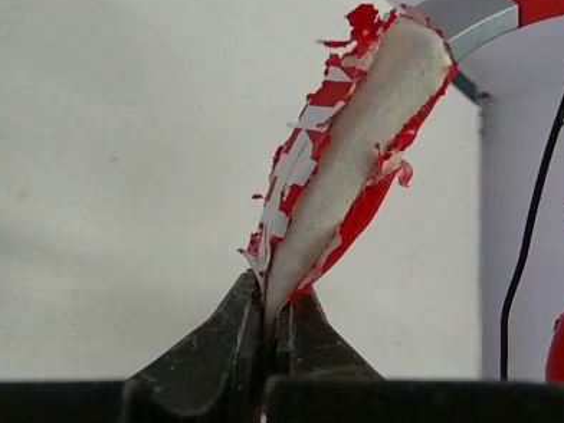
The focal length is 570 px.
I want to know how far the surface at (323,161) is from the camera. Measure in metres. 0.107 metres
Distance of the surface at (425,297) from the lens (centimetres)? 65.8 centimetres
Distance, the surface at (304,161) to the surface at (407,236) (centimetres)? 55.6 centimetres
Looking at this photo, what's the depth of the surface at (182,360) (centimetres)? 9.0 centimetres
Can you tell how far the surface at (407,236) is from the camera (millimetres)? 646 millimetres
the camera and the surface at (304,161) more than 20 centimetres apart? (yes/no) no
